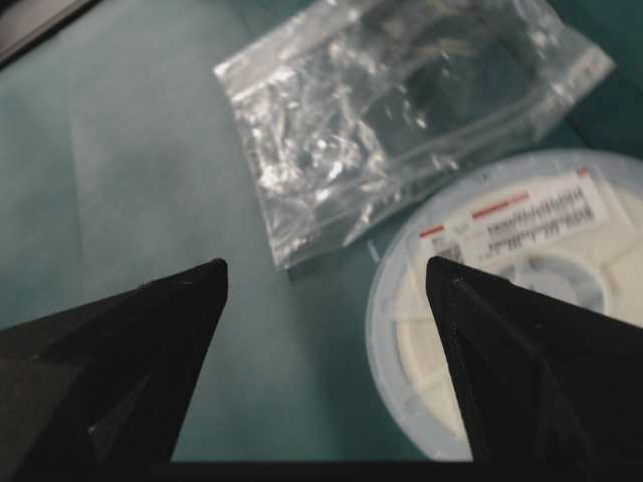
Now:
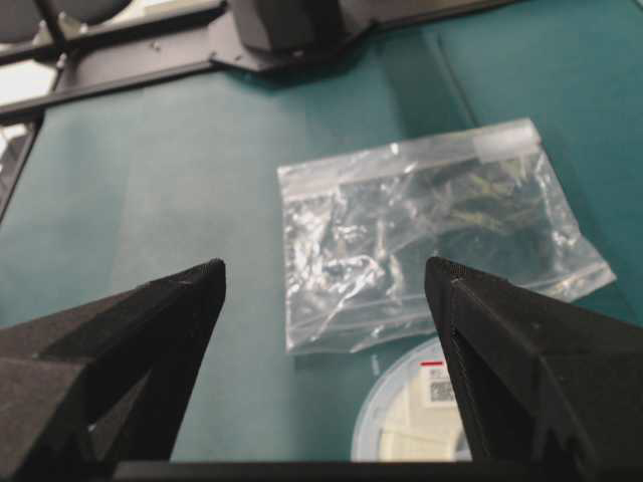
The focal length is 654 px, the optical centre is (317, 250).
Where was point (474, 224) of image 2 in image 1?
[439, 55]
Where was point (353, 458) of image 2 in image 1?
[371, 364]
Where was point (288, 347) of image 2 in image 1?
[277, 263]
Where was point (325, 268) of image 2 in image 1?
[292, 162]
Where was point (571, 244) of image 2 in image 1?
[554, 40]
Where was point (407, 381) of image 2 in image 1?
[409, 258]
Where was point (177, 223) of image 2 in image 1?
[131, 166]
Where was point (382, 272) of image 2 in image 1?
[355, 146]
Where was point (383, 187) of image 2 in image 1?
[333, 47]
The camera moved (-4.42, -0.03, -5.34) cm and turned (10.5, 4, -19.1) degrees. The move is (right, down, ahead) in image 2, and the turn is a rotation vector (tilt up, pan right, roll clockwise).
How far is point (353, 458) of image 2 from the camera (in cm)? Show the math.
In image 1: (371, 364)
Lens distortion: small
Without the rotation = (371, 364) rotated by (-10.5, -4, 19.1) degrees = (265, 495)
Disparity in x = 265 - 353 = -88 px
Pixels from centre = 265 - 317 = -52 px
Depth = (focal length * move right - pixels from centre * move ahead) / disparity = (654 * (-4.42) - (-52) * (-5.34)) / (-88) = (-2890.68 - 277.68) / (-88) = -3168.36 / (-88) = 36.0 cm
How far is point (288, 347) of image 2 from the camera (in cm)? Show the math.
In image 1: (277, 263)
Lens distortion: small
Without the rotation = (277, 263) rotated by (-10.5, -4, 19.1) degrees = (208, 361)
Disparity in x = 208 - 288 = -80 px
Pixels from centre = 208 - 317 = -109 px
Depth = (focal length * move right - pixels from centre * move ahead) / disparity = (654 * (-4.42) - (-109) * (-5.34)) / (-80) = (-2890.68 - 582.06) / (-80) = -3472.74 / (-80) = 43.4 cm
